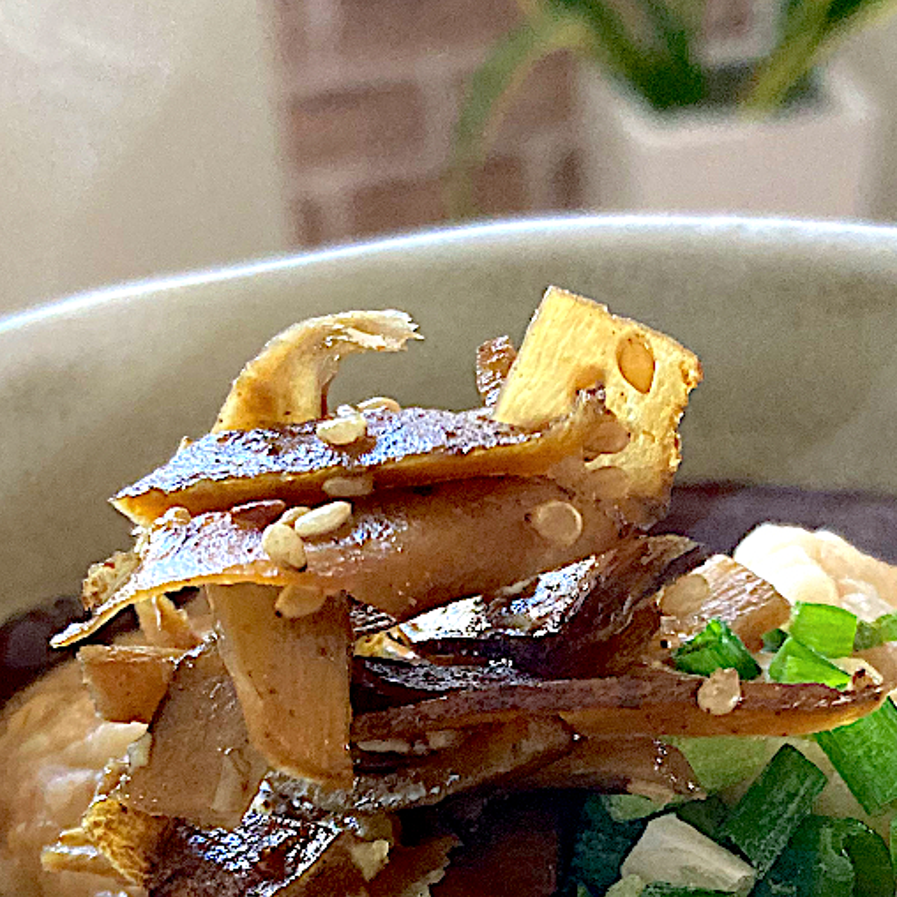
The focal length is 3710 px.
- what is distance of the browned root vegetable slice seen at [288, 677] to the camera
Reply in plain English.
- The photo places the browned root vegetable slice seen at [288, 677] at a depth of 27.4 cm.
